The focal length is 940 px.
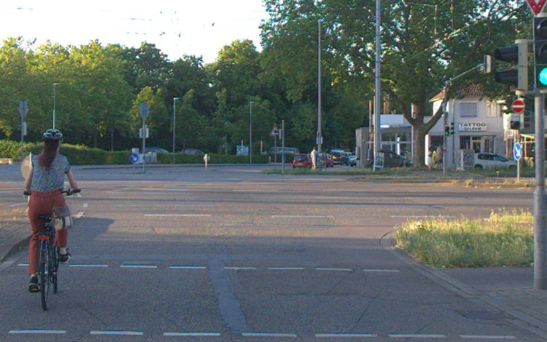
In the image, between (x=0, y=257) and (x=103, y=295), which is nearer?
(x=103, y=295)

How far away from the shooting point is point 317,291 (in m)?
11.1

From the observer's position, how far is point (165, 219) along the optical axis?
810 inches

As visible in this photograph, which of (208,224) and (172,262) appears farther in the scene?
(208,224)

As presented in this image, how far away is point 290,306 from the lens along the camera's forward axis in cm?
991

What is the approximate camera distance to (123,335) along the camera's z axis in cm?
813

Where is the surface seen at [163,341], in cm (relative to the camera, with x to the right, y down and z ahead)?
(-93, 137, 792)

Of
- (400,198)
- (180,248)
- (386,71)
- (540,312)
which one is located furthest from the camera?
(386,71)

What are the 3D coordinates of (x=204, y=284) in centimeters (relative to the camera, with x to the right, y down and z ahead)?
(-83, 130, 1133)

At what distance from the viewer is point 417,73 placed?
61.7 metres

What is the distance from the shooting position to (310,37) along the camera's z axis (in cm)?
6485

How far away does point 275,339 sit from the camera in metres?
8.17

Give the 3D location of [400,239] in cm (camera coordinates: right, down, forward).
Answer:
(224, 115, 1676)

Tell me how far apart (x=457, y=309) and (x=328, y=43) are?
52274 mm

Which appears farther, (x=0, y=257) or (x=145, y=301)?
(x=0, y=257)

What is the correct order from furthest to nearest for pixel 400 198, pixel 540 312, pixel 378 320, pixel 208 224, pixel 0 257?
pixel 400 198, pixel 208 224, pixel 0 257, pixel 540 312, pixel 378 320

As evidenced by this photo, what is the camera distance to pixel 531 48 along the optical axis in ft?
187

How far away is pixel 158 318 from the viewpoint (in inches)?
357

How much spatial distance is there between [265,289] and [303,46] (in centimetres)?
5303

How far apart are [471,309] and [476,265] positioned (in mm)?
3559

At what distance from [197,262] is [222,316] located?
14.0 feet

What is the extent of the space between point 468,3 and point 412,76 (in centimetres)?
597

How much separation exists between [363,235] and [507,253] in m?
4.15
